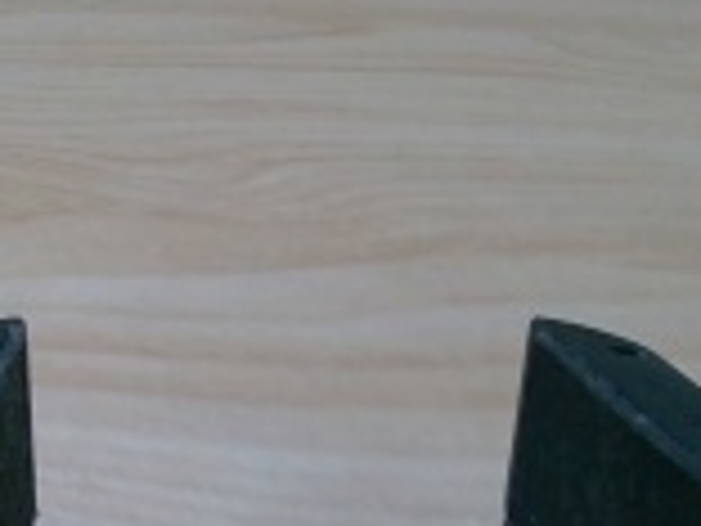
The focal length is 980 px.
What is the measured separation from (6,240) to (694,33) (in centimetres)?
19.4

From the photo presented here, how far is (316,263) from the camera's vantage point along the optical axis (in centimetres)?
21.1

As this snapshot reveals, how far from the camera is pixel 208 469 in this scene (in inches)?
6.57

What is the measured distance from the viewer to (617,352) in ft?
0.320

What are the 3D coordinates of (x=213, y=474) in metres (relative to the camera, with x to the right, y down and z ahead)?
(-0.024, 0.037, 0.166)

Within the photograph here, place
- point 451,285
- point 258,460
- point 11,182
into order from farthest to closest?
point 11,182 → point 451,285 → point 258,460

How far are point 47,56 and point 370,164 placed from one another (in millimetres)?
107

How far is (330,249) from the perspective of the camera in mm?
214

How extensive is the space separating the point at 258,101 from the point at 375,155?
0.039 meters

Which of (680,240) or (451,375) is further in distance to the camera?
(680,240)

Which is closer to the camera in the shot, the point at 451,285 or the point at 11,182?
the point at 451,285

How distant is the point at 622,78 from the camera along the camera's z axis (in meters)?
0.271

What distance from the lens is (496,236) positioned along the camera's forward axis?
0.719ft

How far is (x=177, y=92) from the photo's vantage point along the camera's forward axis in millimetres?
264

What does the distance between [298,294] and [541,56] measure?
0.378ft

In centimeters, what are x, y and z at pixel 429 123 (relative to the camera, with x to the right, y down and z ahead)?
(1.8, -3.4, 25.3)

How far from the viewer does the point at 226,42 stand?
0.286 m

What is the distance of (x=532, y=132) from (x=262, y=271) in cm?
8.2

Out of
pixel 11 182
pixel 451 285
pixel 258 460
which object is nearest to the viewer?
pixel 258 460

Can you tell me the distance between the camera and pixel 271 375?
7.30 inches

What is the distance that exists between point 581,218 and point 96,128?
0.396 feet

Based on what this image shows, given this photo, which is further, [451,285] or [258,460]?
[451,285]

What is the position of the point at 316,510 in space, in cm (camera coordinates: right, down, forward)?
(-0.6, 4.1, 16.1)
